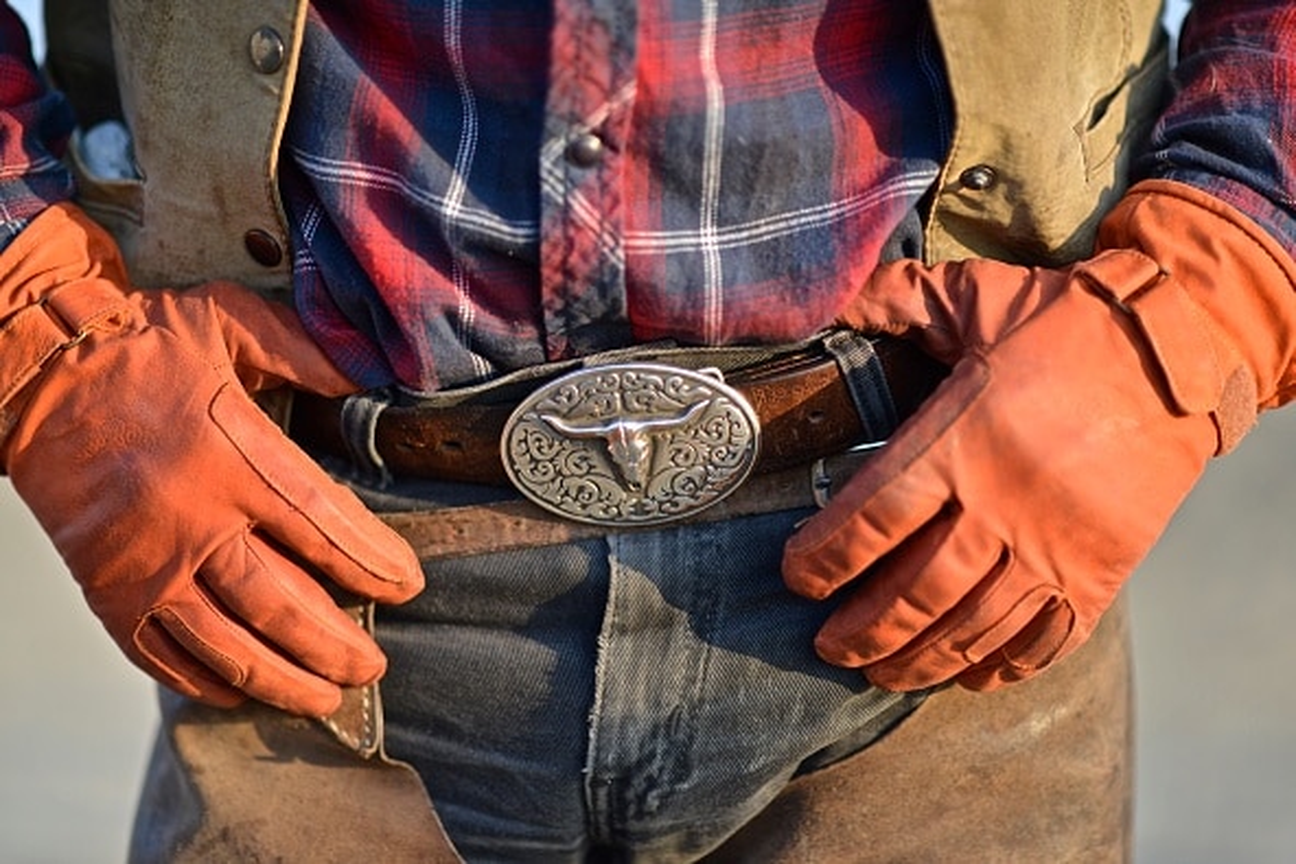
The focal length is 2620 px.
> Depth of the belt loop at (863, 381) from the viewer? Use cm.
98.8
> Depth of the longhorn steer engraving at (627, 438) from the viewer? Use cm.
97.2
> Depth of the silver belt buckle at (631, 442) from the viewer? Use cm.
97.3
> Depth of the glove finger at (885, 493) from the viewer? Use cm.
95.1
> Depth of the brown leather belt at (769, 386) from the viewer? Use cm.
97.7
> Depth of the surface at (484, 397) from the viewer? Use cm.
99.7
